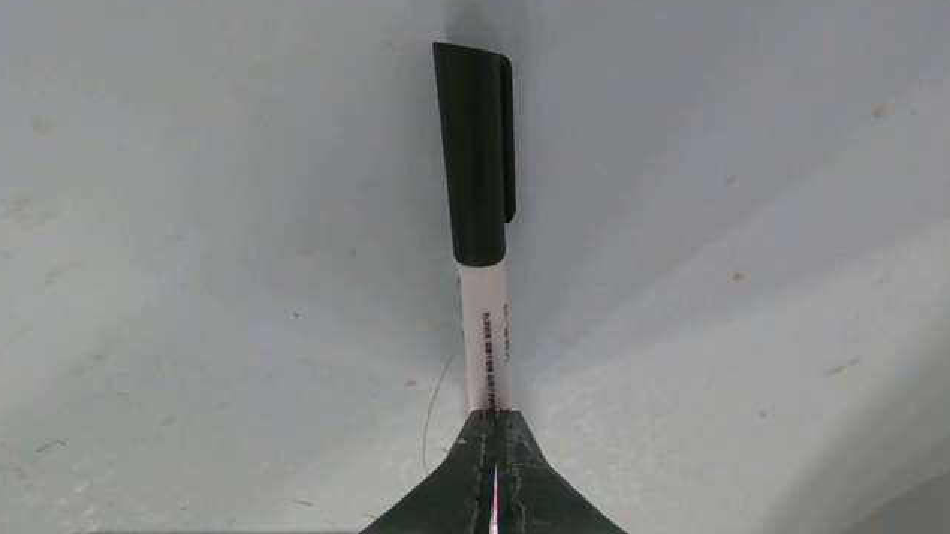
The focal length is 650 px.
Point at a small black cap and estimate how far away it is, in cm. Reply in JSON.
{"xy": [475, 72], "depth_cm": 11.1}
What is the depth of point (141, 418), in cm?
14.5
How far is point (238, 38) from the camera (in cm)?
11.1
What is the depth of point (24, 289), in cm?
12.5
